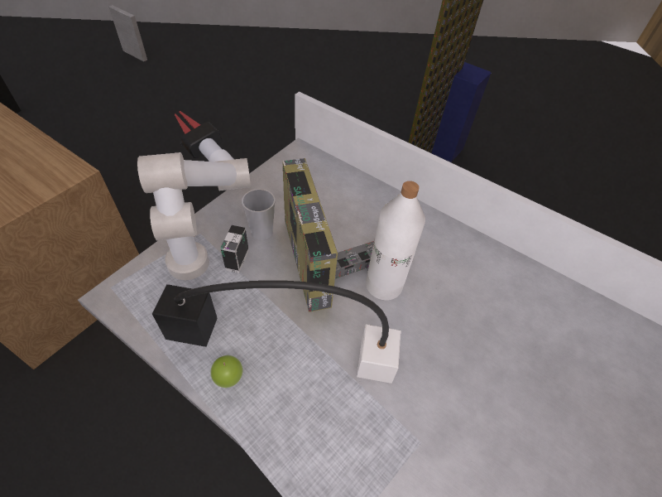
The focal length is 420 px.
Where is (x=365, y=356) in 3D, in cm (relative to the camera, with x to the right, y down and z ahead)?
(6.5, 20.4, 79.9)

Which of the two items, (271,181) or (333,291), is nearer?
(333,291)

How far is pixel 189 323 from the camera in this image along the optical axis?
2.636ft

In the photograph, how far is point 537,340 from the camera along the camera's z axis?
0.929 metres

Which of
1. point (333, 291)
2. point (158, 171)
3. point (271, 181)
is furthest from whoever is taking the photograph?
point (271, 181)

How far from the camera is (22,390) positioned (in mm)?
1690

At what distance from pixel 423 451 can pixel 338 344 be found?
259 millimetres

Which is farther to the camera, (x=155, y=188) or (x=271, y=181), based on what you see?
(x=271, y=181)

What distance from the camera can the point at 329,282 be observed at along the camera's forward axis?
0.871 metres

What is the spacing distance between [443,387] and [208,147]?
791 mm

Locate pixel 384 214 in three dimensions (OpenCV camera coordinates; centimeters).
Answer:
(10.2, -6.5, 80.7)

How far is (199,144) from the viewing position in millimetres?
1091

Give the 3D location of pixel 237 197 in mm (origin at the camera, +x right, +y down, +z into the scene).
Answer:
(-256, -139, 1155)

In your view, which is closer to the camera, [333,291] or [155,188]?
[333,291]

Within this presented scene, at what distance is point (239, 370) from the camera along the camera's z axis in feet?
2.643

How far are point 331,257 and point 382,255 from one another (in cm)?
12.0

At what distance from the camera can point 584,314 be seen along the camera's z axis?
0.980 m

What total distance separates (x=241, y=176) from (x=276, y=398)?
0.521 meters

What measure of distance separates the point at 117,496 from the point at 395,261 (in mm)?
1365

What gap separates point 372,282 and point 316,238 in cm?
20.4

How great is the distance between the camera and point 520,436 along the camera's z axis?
80.0 cm

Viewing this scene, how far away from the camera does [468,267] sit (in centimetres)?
104.6

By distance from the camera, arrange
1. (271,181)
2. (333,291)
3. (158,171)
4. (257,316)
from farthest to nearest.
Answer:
(271,181) → (257,316) → (158,171) → (333,291)
